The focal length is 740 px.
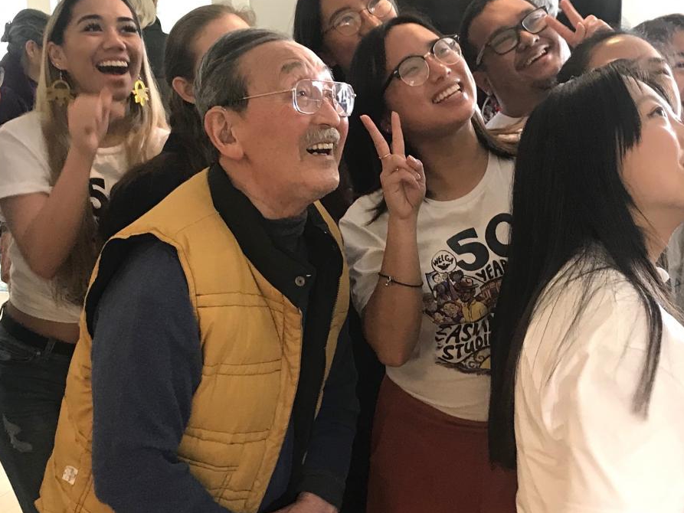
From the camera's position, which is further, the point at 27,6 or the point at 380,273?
the point at 27,6

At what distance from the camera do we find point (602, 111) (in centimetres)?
115

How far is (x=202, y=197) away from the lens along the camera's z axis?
120 centimetres

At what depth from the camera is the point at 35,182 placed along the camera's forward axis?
1626 millimetres

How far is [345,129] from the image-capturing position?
1.27 m

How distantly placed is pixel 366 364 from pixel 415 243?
43 cm

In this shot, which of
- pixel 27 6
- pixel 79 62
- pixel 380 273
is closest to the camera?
pixel 380 273

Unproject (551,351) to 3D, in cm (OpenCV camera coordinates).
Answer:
(28, 13, 103)

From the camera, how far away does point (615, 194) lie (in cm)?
113

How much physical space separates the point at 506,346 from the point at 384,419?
1.48ft

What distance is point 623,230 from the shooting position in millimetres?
1114

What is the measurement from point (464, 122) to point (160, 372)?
32.3 inches

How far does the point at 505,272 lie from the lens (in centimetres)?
123

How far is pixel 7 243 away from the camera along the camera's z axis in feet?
6.32

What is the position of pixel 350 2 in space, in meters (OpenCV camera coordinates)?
(0.02, -0.67, 1.96)

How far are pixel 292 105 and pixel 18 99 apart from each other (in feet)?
5.61

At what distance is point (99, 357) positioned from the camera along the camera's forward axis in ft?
3.51

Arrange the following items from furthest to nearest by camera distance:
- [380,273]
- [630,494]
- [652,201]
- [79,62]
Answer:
[79,62] → [380,273] → [652,201] → [630,494]

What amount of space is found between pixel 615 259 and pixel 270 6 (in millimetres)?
3361

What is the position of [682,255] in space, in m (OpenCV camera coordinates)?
(0.66, 0.00, 1.47)

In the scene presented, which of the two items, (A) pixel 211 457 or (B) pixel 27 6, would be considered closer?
(A) pixel 211 457

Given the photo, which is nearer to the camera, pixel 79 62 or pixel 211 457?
pixel 211 457

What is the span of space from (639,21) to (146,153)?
2512 millimetres
